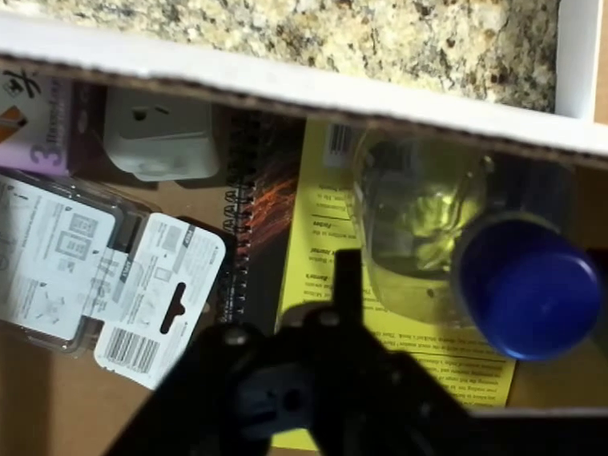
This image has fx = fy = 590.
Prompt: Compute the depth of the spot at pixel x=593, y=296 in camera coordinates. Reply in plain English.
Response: In this image, the depth of the spot at pixel x=593, y=296 is roughly 11.7 cm.

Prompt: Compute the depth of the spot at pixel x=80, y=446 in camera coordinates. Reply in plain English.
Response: In this image, the depth of the spot at pixel x=80, y=446 is roughly 39.3 cm.

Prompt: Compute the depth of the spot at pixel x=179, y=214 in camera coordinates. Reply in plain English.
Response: In this image, the depth of the spot at pixel x=179, y=214 is roughly 34.5 cm.

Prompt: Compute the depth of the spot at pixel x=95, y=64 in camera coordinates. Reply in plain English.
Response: In this image, the depth of the spot at pixel x=95, y=64 is roughly 8.0 cm.

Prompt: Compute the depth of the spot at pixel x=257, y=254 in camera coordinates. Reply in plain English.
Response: In this image, the depth of the spot at pixel x=257, y=254 is roughly 34.4 cm.

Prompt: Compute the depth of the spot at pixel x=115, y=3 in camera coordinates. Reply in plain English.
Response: In this image, the depth of the spot at pixel x=115, y=3 is roughly 32.0 cm.

